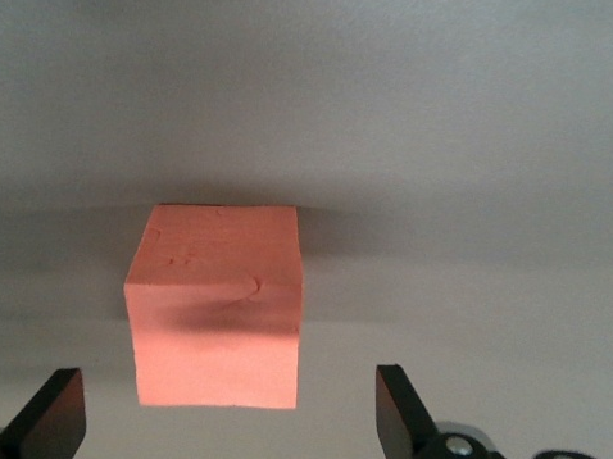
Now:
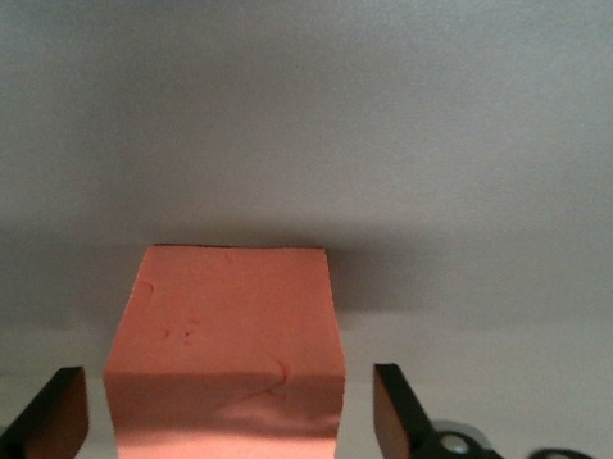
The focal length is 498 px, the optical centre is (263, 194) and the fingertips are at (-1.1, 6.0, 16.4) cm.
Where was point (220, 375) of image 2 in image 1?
[211, 288]
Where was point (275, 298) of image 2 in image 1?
[254, 239]
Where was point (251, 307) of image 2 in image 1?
[236, 245]
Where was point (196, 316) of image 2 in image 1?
[193, 250]
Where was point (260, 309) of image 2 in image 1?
[243, 247]
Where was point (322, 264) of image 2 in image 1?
[292, 217]
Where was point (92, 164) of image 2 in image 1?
[111, 139]
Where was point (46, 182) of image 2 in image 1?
[74, 154]
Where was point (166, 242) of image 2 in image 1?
[169, 202]
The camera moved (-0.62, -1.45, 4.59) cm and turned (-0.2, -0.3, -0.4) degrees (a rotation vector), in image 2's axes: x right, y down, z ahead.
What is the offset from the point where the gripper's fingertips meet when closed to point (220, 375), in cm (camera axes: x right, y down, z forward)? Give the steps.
Match in image 1: (211, 288)
Lens distortion: small
Without the rotation = (211, 288) rotated by (0.2, 0.3, 0.4) degrees = (213, 286)
Disparity in y = 286 - 375 = -89 px
Pixels from centre = 286 - 194 = 92 px
Depth = (focal length · move down - pixels from centre · move ahead) / disparity = (498 · (-1.45) - 92 · 4.59) / (-89) = (-722.1 - 422.28) / (-89) = -1144.38 / (-89) = 12.9 cm
Right of the camera = (x - centre x) · depth / focal length = (220 - 263) · 12.9 / 498 = -1.1 cm
Down from the camera = (y - centre y) · depth / focal length = (375 - 194) · 12.9 / 498 = 4.7 cm
Offset = (right, down, depth) - fingertips = (-1.1, 4.7, 12.9) - (-1.1, 6.0, 16.4) = (0.0, -1.3, -3.5) cm
Between the fingers? maybe
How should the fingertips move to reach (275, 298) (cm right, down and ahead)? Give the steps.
Match in image 1: (254, 239)
Lens distortion: small
Without the rotation = (254, 239) rotated by (0.2, 0.3, 0.4) degrees = (256, 237)
Disparity in y = 237 - 298 = -61 px
Pixels from centre = 237 - 194 = 43 px
Depth = (focal length · move down - pixels from centre · move ahead) / disparity = (498 · (-1.45) - 43 · 4.59) / (-61) = (-722.1 - 197.37) / (-61) = -919.47 / (-61) = 15.1 cm
Right of the camera = (x - centre x) · depth / focal length = (275 - 263) · 15.1 / 498 = 0.4 cm
Down from the camera = (y - centre y) · depth / focal length = (298 - 194) · 15.1 / 498 = 3.2 cm
Offset = (right, down, depth) - fingertips = (0.4, 3.2, 15.1) - (-1.1, 6.0, 16.4) = (1.5, -2.8, -1.3) cm
Between the fingers? no
